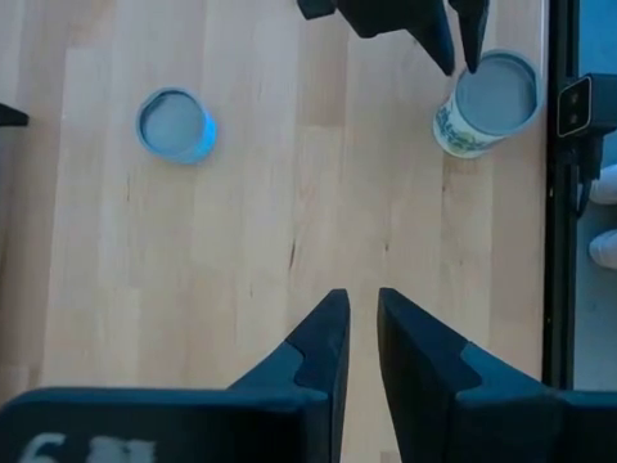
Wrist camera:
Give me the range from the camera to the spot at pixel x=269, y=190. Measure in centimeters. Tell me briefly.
It's 40.4 cm away.
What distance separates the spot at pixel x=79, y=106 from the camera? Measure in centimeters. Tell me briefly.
Roughly 42.3 cm.
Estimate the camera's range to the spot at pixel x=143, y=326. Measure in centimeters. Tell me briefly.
Maybe 40.6 cm.
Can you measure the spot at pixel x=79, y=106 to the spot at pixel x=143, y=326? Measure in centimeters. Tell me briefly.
roughly 22.9 cm
